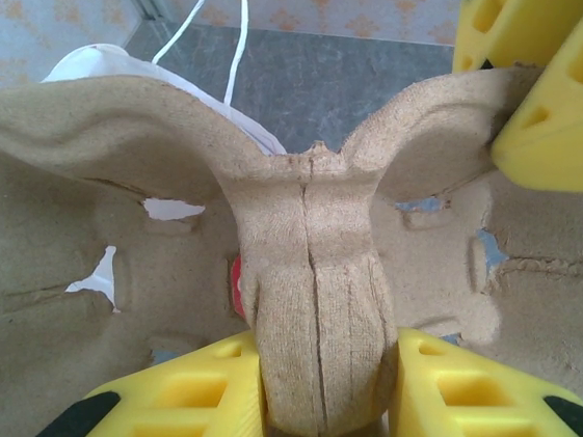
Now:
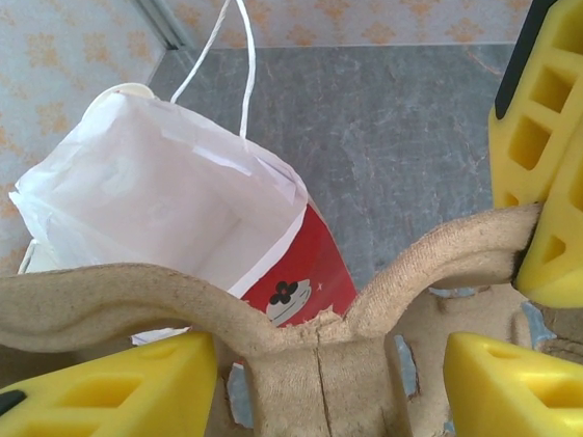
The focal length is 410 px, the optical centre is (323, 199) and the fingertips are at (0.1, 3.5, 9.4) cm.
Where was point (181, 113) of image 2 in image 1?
[161, 74]
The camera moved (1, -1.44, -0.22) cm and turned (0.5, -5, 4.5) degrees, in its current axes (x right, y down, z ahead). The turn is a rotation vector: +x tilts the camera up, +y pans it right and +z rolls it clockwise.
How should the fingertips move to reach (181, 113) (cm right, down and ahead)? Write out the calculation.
Same point in image 1: (161, 74)
Lens distortion: small
Without the rotation = (161, 74) rotated by (-0.5, 5, -4.5) degrees = (193, 93)
Parallax in y = 93 − 113 = -20 px
Pixels from centre = 93 − 199 = -106 px
Depth = (focal length × move down − pixels from centre × move ahead) ÷ parallax = (410 × (-1.44) − (-106) × (-0.22)) ÷ (-20) = (-590.4 − 23.32) ÷ (-20) = -613.72 ÷ (-20) = 30.7 cm
Right of the camera = (x − centre x) × depth ÷ focal length = (181 − 323) × 30.7 ÷ 410 = -10.6 cm
Down from the camera = (y − centre y) × depth ÷ focal length = (113 − 199) × 30.7 ÷ 410 = -6.4 cm
From the fingertips = (right, down, depth) − fingertips = (-10.6, -6.4, 30.7) − (0.1, 3.5, 9.4) = (-10.7, -9.9, 21.3) cm
Between the fingers? no
